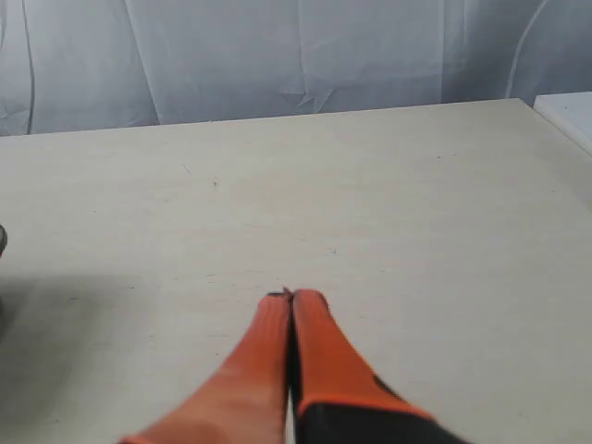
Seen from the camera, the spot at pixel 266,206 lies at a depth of 20in.
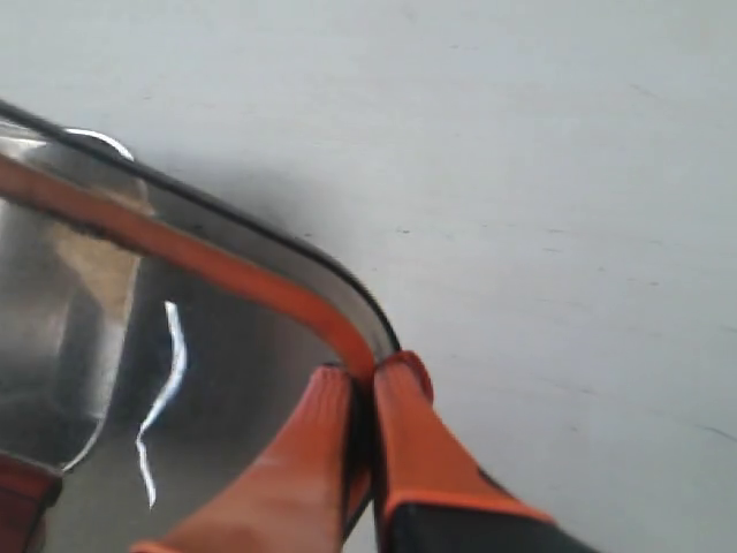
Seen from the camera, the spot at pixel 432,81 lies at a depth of 11in.
